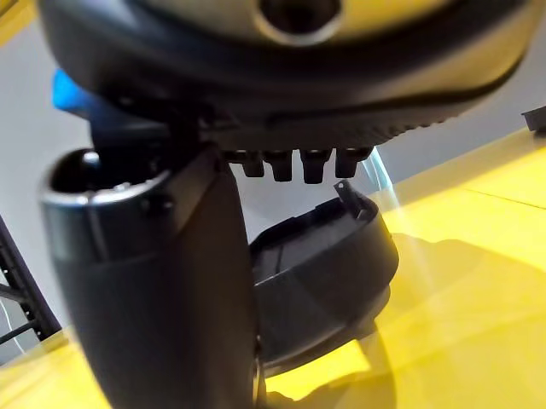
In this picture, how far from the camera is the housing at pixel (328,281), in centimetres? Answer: The depth is 12.4 cm.
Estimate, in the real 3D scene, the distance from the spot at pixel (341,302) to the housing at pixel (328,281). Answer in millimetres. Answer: Around 12 mm, point to point.
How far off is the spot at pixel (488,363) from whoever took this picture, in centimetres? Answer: It's 10.2 cm away.
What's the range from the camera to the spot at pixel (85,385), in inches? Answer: Close to 8.6 in.
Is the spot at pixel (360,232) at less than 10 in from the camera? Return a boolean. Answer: true
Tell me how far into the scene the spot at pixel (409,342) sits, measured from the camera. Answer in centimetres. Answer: I'd say 13.0 cm.
